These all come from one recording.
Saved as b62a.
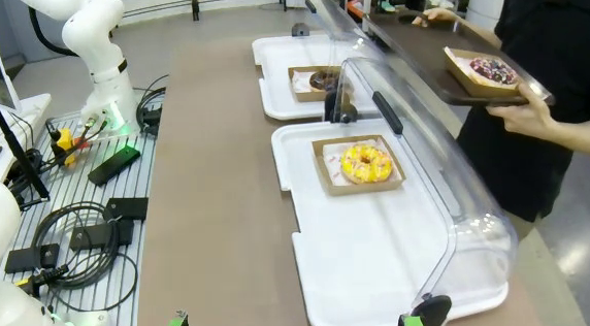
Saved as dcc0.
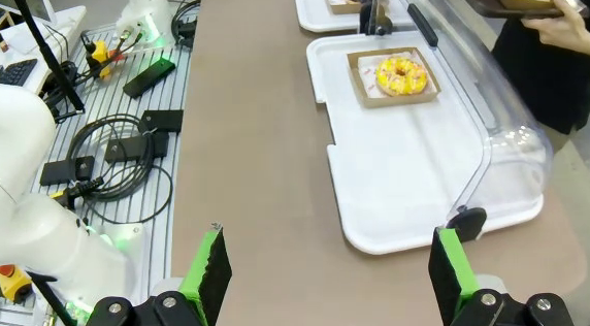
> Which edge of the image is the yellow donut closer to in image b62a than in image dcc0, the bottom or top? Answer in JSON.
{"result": "bottom"}
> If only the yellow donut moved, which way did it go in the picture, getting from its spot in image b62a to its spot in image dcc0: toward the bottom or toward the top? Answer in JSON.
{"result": "toward the top"}
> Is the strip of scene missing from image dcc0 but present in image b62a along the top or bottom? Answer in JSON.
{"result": "top"}
